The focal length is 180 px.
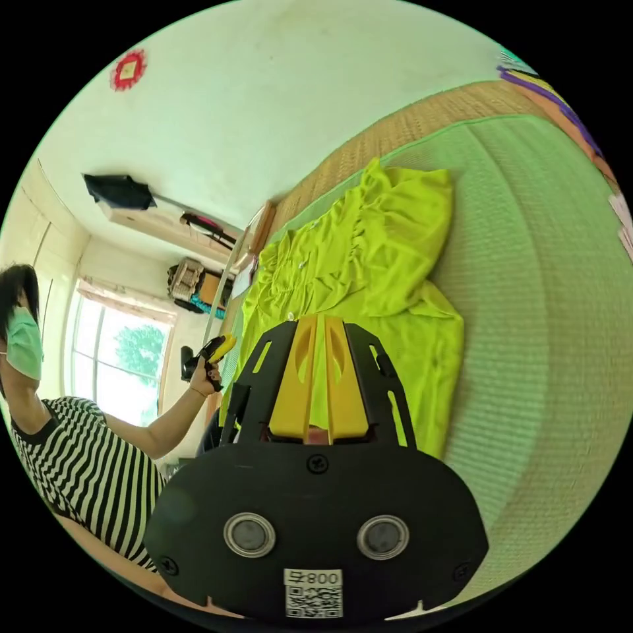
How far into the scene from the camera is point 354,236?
0.31 metres

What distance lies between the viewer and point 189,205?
37.10 inches

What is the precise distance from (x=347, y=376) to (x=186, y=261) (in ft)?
8.75

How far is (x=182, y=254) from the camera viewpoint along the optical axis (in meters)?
1.91

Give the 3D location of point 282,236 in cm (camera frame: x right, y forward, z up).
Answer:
(-12.7, 63.4, 31.0)

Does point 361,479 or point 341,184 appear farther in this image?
point 341,184

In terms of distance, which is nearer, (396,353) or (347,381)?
(347,381)

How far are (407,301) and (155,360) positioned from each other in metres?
3.53

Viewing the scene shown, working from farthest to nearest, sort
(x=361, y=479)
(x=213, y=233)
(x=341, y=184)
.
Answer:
(x=213, y=233) → (x=341, y=184) → (x=361, y=479)

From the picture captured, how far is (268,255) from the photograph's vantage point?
23.49 inches

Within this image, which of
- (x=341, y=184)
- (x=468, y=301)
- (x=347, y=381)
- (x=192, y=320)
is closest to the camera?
(x=347, y=381)

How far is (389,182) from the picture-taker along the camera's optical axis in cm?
25.6

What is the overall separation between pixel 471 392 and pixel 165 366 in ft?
11.69

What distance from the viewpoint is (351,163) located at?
40.7 centimetres

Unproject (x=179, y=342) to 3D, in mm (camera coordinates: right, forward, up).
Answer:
(-2304, 2571, -367)

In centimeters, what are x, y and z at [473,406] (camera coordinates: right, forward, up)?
(14.0, 11.9, -7.7)

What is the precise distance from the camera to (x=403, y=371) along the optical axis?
183 mm

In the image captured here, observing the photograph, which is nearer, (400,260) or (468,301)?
(468,301)

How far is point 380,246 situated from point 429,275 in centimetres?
7.7

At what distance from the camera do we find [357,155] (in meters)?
0.40

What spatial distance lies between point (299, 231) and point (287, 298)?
0.22 meters

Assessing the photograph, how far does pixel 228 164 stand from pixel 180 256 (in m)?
1.95

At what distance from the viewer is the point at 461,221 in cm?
16.5
